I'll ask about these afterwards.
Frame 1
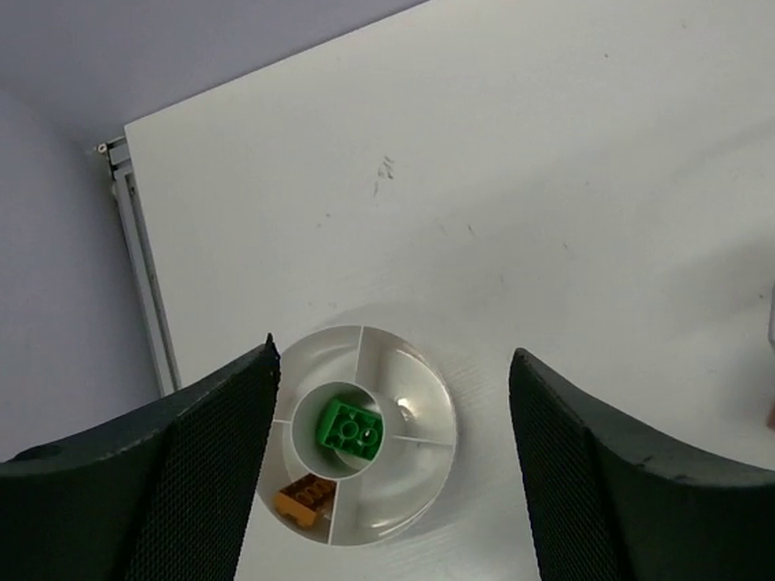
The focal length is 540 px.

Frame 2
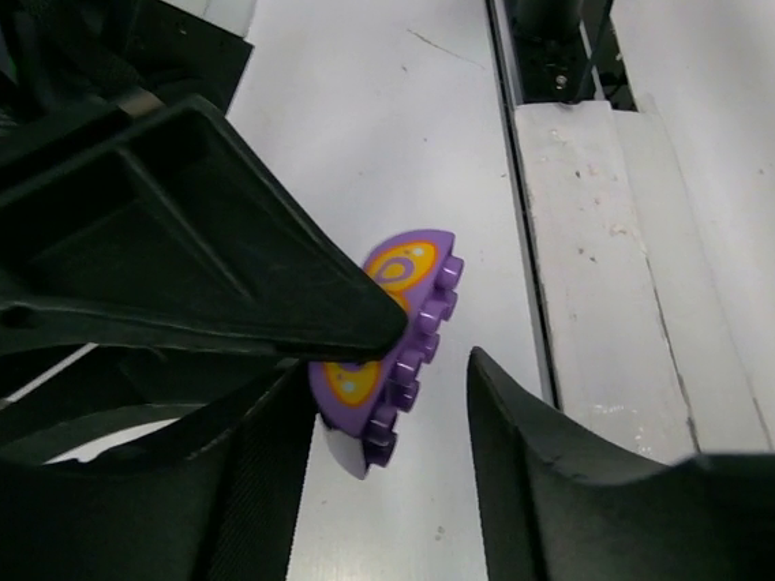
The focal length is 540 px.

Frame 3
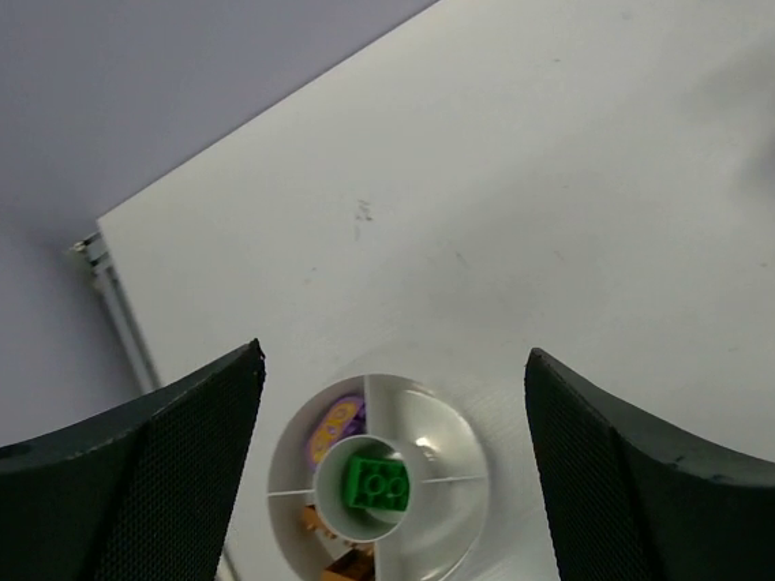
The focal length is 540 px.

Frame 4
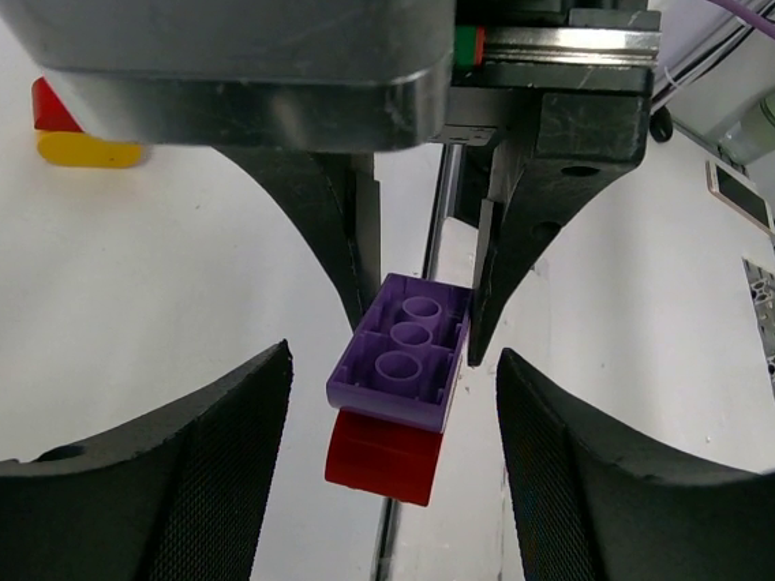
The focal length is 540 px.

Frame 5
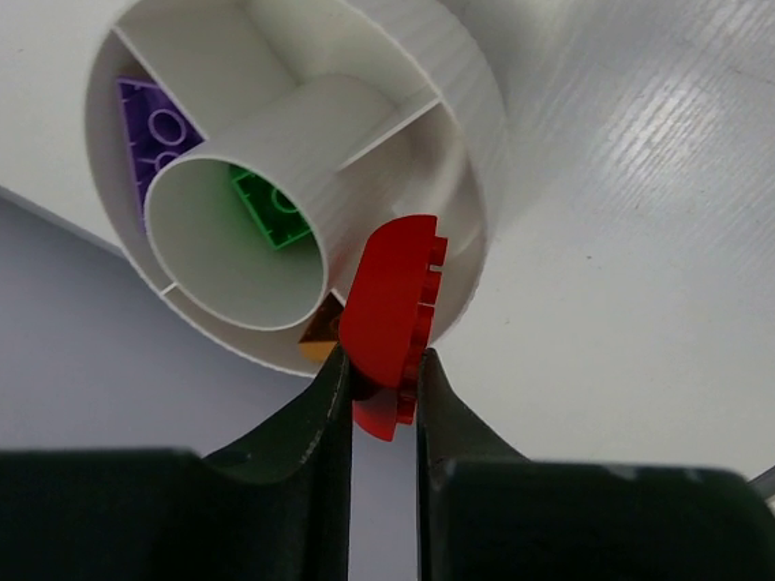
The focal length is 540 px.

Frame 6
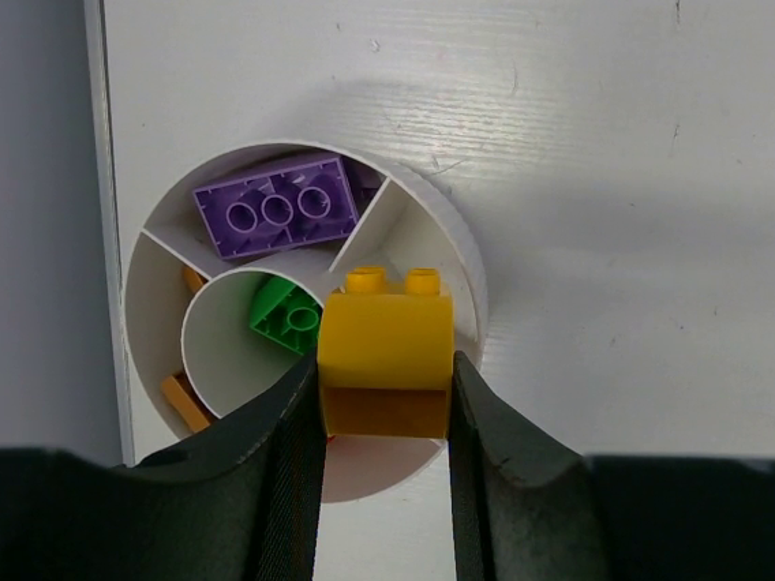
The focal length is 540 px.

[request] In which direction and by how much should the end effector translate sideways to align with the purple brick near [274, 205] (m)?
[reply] left: 0.050
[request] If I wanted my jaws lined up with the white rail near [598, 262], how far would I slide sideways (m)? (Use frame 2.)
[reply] right: 0.157
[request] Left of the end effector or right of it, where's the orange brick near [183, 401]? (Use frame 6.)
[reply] left
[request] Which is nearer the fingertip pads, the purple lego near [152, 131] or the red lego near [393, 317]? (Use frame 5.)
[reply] red lego
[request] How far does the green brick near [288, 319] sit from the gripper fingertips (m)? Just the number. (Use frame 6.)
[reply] 0.087
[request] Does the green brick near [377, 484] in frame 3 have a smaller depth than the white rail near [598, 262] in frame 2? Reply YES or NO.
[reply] YES.
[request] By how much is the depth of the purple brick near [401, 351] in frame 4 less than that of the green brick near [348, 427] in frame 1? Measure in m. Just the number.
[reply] 0.235
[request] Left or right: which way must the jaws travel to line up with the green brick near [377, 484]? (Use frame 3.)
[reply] left
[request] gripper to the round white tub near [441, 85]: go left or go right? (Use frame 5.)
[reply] right
